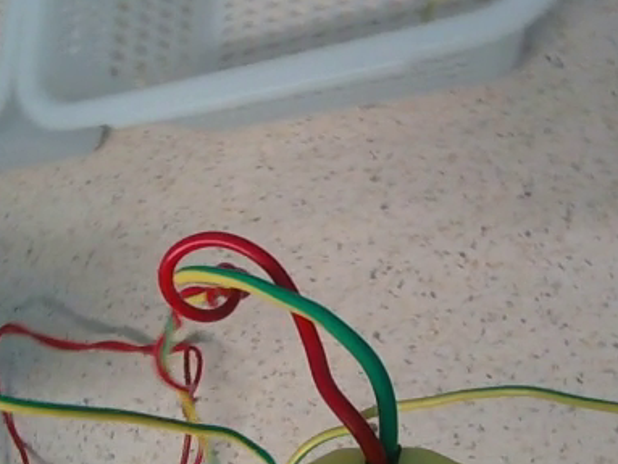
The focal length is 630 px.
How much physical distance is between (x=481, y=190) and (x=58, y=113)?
0.20 meters

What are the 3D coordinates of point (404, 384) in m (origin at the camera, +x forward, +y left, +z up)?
(0.303, -0.047, -0.074)

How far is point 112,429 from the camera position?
1.235 ft

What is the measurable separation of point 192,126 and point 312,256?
103 millimetres

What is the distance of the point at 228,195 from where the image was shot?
381mm

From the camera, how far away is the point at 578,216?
11.20 inches

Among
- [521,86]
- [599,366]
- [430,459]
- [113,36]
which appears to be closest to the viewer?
[430,459]

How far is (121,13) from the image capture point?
0.37 m

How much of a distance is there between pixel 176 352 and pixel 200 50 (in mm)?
185

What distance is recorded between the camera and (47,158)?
0.43m

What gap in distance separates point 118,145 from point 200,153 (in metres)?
0.07

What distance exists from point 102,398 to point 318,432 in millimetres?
144

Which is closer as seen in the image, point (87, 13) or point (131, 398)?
point (87, 13)

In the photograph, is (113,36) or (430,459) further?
(113,36)

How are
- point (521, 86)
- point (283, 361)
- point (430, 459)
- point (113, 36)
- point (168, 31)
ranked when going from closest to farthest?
point (430, 459) → point (521, 86) → point (283, 361) → point (113, 36) → point (168, 31)

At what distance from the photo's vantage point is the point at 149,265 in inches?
15.55

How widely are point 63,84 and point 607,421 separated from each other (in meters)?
0.30

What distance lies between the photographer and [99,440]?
37.9cm

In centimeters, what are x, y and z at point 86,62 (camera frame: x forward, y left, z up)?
(34.2, 11.4, 8.8)

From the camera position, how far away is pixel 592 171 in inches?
11.29

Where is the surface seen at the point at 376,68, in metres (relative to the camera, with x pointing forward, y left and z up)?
(0.235, -0.026, 0.061)

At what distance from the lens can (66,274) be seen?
16.71 inches

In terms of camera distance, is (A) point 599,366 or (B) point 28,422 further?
(B) point 28,422
